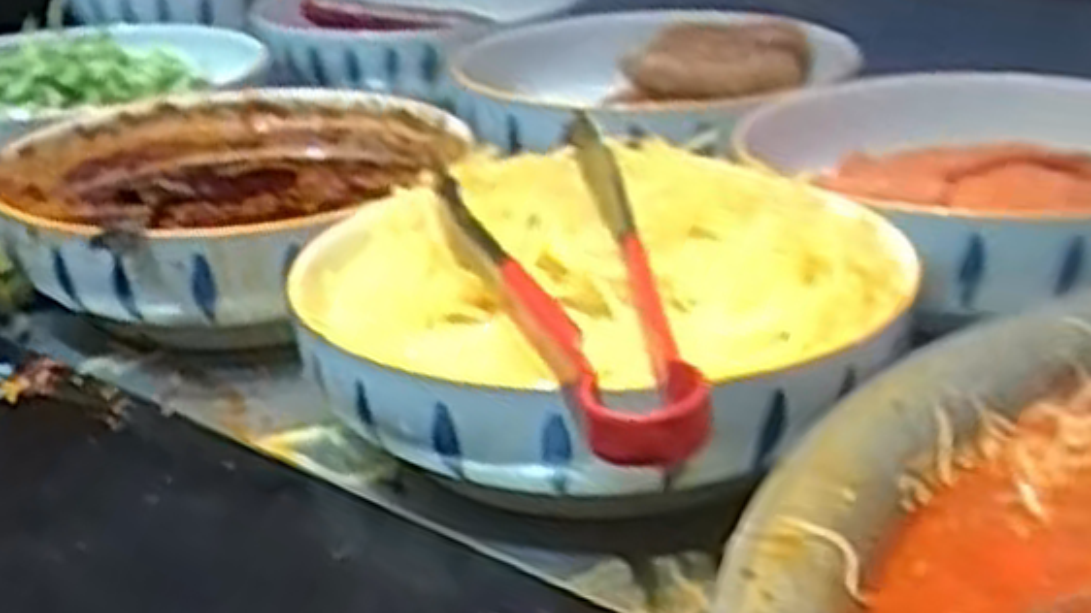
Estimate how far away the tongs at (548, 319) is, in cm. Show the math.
Edges: (570, 131), (706, 440)
Actual size: about 11.5 cm
Size in pixels = sqrt((706 - 570)^2 + (440 - 131)^2) = 338 px
Focal length: about 1450 px
Depth = focal length * actual size / size in pixels = 1450 * 11.5 / 338 = 49.3 cm
